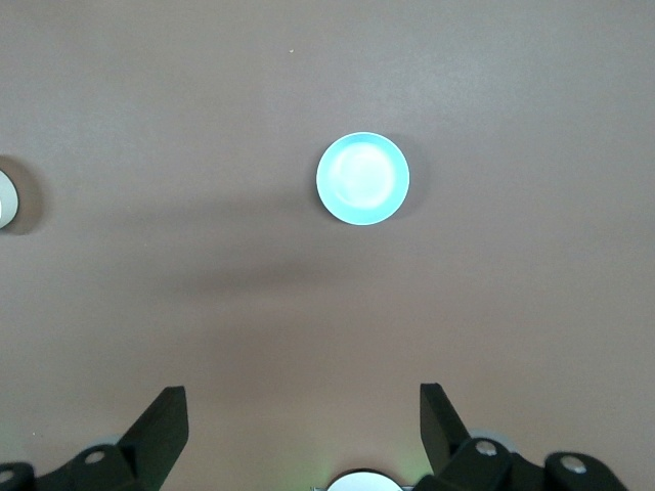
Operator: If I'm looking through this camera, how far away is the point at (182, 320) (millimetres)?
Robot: It's about 636 millimetres away.
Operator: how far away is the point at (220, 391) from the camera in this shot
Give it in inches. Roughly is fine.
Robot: The depth is 26 inches.
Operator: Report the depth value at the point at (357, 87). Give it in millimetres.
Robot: The point at (357, 87) sits about 522 millimetres away.
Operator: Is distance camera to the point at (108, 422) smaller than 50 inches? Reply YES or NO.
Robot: YES
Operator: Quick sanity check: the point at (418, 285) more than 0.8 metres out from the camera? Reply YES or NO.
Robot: NO
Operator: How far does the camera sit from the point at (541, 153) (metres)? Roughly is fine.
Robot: The depth is 0.53 metres.
